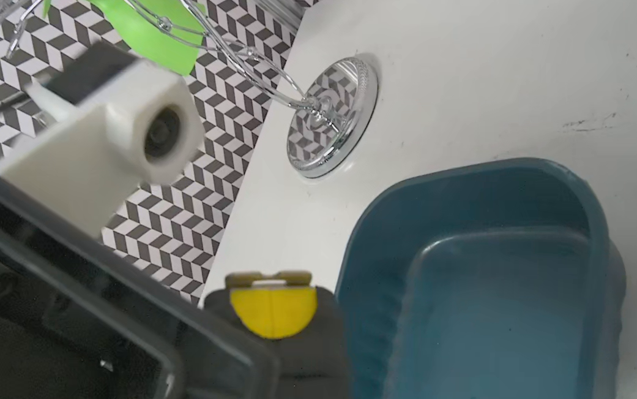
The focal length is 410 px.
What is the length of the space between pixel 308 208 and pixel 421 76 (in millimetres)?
169

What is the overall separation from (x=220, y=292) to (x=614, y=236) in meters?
0.248

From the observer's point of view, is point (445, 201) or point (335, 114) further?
point (335, 114)

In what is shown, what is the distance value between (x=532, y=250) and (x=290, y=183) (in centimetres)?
30.6

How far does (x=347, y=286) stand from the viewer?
318 mm

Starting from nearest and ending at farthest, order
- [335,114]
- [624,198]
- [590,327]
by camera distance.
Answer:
[590,327], [624,198], [335,114]

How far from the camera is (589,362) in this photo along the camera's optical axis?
17.8cm

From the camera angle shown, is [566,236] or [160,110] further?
[566,236]

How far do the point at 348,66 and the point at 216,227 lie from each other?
12.84 inches

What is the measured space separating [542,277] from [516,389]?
0.062 meters

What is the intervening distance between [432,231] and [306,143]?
21.5 cm

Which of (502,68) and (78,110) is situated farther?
(502,68)

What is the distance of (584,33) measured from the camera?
1.061 ft

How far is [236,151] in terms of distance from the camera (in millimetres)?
691

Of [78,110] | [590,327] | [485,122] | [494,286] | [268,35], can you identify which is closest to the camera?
[78,110]

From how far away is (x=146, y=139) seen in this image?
13.5cm

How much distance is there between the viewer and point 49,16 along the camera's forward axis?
50.9 centimetres

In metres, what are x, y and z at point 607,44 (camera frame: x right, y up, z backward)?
(0.181, 0.091, -0.307)

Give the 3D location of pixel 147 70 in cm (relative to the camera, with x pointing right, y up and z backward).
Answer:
(-5.9, 4.1, -13.6)

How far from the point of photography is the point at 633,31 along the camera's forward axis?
0.982 ft

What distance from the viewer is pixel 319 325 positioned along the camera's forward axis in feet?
0.262

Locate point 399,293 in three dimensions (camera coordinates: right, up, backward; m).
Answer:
(0.060, -0.069, -0.330)

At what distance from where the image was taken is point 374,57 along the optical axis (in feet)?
1.654
